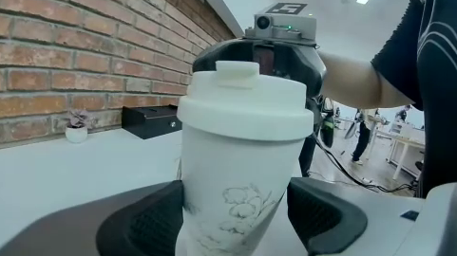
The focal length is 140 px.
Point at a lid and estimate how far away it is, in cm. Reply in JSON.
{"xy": [234, 101], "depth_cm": 5.5}
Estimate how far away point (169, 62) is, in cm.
59.7
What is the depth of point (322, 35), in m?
2.532
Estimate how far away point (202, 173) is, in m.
0.062
